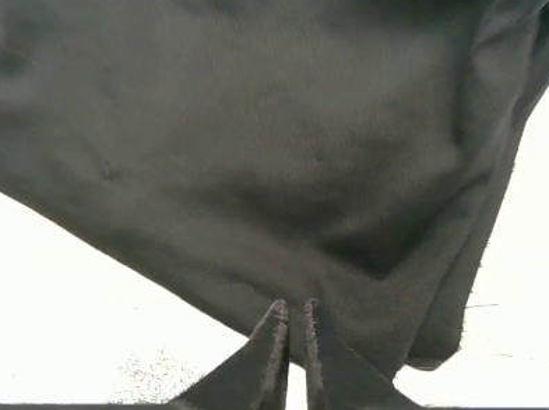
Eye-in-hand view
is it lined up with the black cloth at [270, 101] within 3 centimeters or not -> Yes
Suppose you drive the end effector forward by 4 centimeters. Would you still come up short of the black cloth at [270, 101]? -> Yes
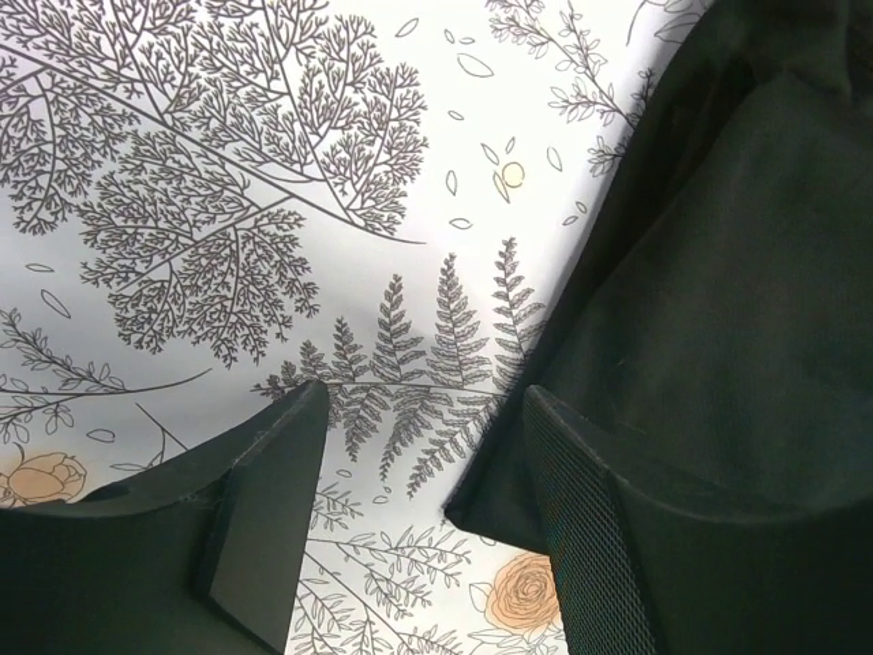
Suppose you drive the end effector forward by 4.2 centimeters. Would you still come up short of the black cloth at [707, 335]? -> No
